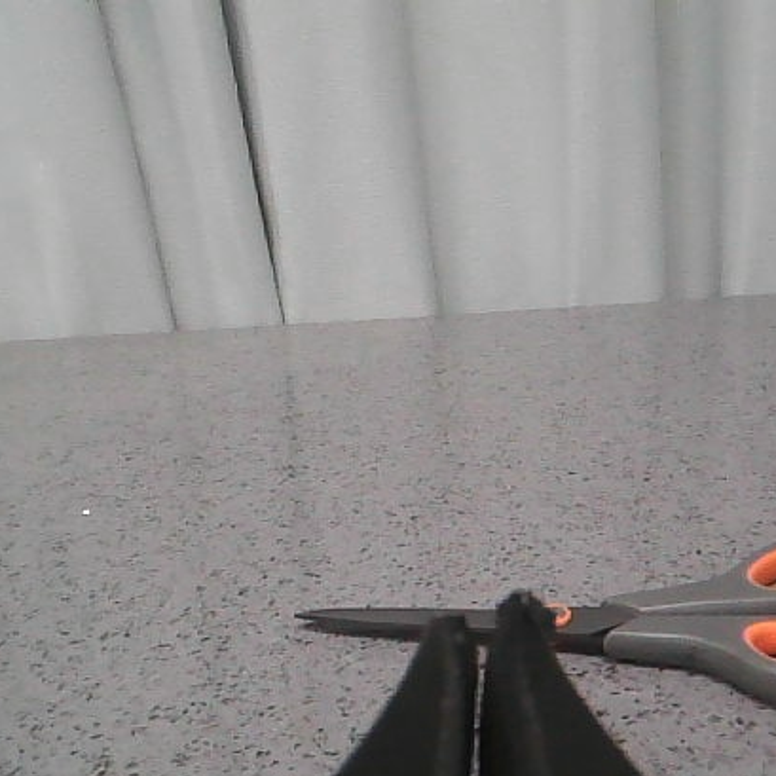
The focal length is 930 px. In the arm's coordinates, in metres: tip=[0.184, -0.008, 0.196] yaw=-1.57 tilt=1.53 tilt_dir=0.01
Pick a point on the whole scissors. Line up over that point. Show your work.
Whole scissors: pixel (708, 628)
Where the gripper would land: below the picture
Gap right in the picture ≈ 0.063 m
Gap up in the picture ≈ 0.130 m
Picture right, in the arm's axes = (cos(yaw), sin(yaw)) = (cos(-1.57), sin(-1.57)) = (0.001, -1.000)
Picture up, in the arm's axes = (-sin(yaw), cos(yaw)) = (1.000, 0.001)
Move = gap right * picture right + gap up * picture up = 0.063 * (0.001, -1.000) + 0.130 * (1.000, 0.001) = (0.130, -0.063) m
Goal = tip + move = (0.184, -0.008) + (0.130, -0.063) = (0.314, -0.071) m
Length of the move = sqrt(0.130^2 + (-0.063)^2) = 0.144 m
Lined up to begin with (within 0.02 m)? 0.144 >= 0.02, so no
